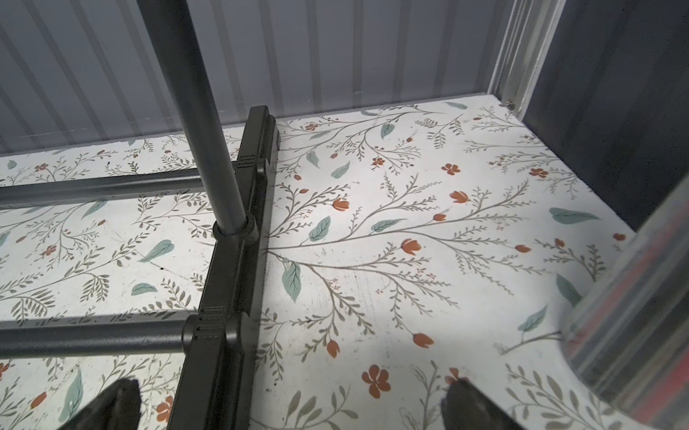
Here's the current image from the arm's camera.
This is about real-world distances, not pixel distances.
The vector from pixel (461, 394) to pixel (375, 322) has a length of 12 cm.
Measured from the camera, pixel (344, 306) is 22 cm away.
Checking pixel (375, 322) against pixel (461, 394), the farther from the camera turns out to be pixel (375, 322).
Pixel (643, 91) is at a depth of 30 cm.
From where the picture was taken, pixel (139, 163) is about 35 cm away.
